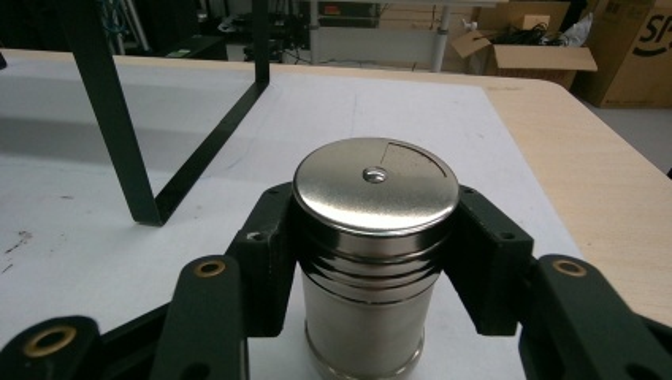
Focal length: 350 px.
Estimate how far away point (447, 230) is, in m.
0.076
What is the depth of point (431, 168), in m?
0.085
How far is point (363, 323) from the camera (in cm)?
7.9
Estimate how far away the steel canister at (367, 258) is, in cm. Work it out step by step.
Actual size ≈ 3.1 cm
Edge pixels: (300, 258), (439, 258)
Apparent size = 439 − 300 = 139 px
Depth = focal length × actual size / apparent size = 350 × 3.1 / 139 = 7.8 cm
